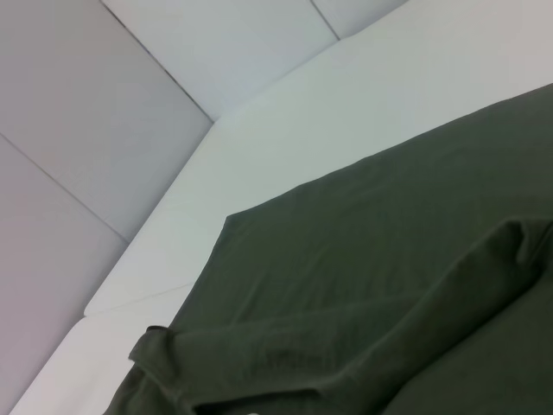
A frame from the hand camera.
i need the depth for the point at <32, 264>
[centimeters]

approximately 91.3 centimeters

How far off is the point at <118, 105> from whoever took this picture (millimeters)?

approximately 1119 millimeters

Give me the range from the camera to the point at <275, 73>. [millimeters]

approximately 1128 millimeters

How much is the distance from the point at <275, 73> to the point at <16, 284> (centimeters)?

approximately 64.8 centimeters

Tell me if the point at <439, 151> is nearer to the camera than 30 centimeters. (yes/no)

no

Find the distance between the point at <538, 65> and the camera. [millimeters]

approximately 497 millimeters

